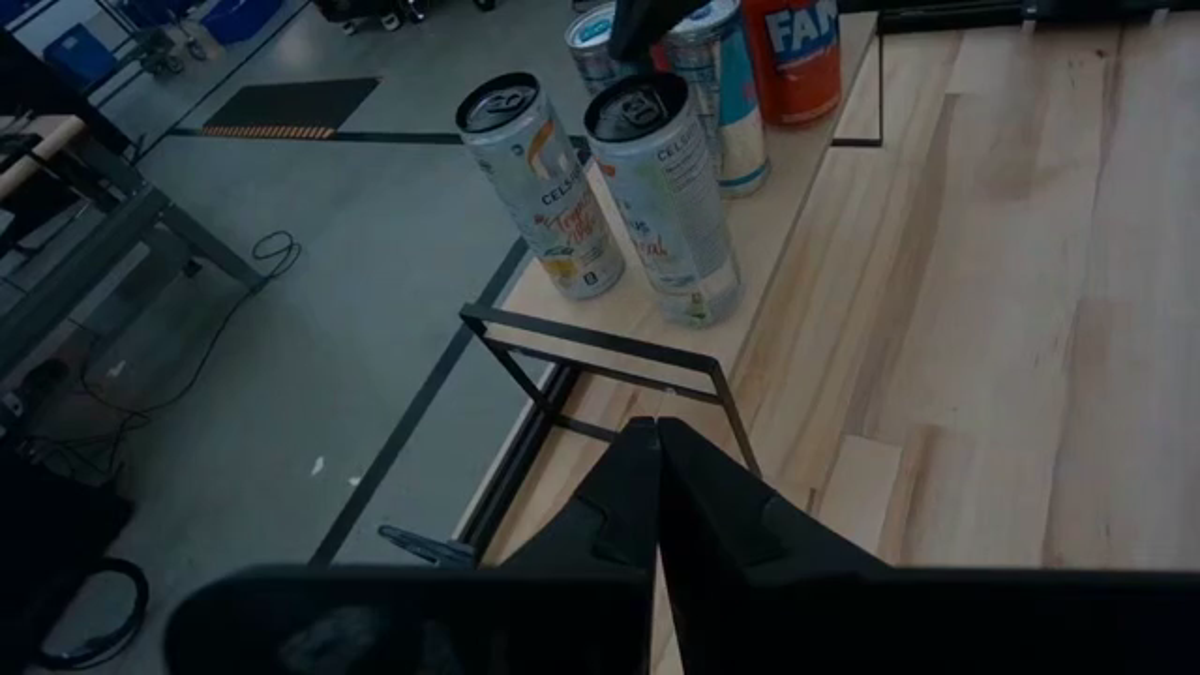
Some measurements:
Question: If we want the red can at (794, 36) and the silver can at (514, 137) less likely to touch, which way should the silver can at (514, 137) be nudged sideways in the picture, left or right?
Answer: Left.

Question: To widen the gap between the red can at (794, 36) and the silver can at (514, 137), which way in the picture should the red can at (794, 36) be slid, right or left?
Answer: Right.

